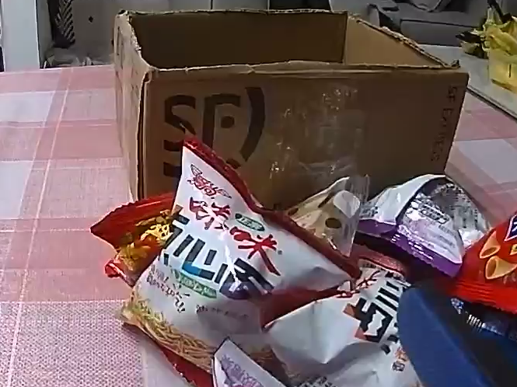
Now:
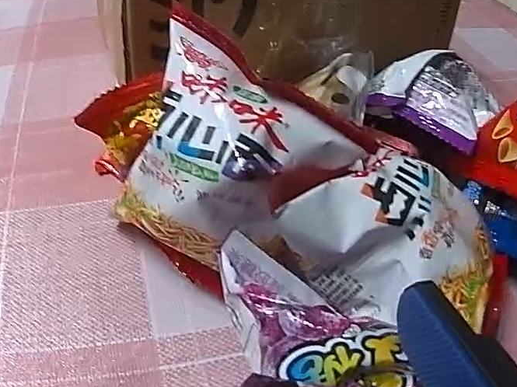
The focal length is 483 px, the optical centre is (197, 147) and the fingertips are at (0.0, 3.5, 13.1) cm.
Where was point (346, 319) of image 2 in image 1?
out of view
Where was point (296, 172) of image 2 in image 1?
[286, 292]
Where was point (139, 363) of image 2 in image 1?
out of view
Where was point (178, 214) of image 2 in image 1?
[179, 323]
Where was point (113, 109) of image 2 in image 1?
[126, 222]
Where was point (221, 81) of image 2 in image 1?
[225, 209]
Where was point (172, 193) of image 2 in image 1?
[174, 304]
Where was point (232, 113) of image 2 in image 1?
[231, 240]
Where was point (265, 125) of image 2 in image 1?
[261, 251]
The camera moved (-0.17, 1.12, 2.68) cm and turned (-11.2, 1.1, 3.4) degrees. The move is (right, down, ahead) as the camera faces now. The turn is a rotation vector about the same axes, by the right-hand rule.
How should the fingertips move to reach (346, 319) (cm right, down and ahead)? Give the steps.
Same point in image 1: out of view, so can't triangulate
Depth by eye ≈ 15.1 cm
Right of the camera ≈ 5.1 cm
Down from the camera ≈ 5.8 cm
From the fingertips = (right, down, depth) - fingertips = (5.1, 5.8, 15.1) - (0.0, 3.5, 13.1) = (5.1, 2.3, 2.0) cm
Between the fingers? no
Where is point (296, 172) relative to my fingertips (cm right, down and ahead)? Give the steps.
Same point in image 1: (286, 292)
Lens distortion: too large to triangulate
Depth by eye ≈ 18.6 cm
Right of the camera = (x - centre x) × depth / focal length = (296 - 197) × 18.6 / 483 = 3.8 cm
Down from the camera = (y - centre y) × depth / focal length = (172 - 147) × 18.6 / 483 = 1.0 cm
From the fingertips = (right, down, depth) - fingertips = (3.8, 1.0, 18.6) - (0.0, 3.5, 13.1) = (3.8, -2.5, 5.5) cm
Between the fingers? no
